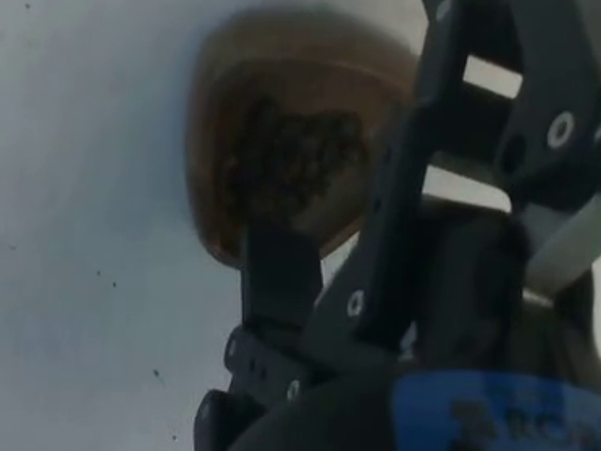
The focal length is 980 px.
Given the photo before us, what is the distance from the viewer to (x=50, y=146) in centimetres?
30.7

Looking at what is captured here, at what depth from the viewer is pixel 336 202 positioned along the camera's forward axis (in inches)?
12.57

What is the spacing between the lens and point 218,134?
0.29 meters

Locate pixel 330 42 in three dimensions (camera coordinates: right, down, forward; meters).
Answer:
(0.008, -0.050, 0.271)

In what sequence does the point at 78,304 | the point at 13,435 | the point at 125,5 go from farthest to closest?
the point at 13,435
the point at 78,304
the point at 125,5

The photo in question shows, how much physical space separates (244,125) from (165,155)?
30 millimetres

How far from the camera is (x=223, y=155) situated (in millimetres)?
303

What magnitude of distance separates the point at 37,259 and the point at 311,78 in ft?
0.40

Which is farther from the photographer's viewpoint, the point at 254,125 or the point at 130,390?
the point at 130,390

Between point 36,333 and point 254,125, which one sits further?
point 36,333

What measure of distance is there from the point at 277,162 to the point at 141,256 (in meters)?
0.07

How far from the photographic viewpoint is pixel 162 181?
0.32 metres

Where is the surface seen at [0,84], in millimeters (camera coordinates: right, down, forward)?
(-90, -42, 290)

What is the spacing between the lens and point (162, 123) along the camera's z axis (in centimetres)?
30.5

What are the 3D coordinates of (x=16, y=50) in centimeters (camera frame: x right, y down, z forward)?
(-8.3, -5.1, 28.2)

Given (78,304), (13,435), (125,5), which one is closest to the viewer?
(125,5)

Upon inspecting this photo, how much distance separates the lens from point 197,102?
28.3cm

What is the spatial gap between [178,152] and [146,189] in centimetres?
1.9

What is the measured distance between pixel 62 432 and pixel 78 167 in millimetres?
148

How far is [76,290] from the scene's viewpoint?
0.35 meters

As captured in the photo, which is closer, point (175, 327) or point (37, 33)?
point (37, 33)

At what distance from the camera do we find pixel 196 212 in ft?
1.01
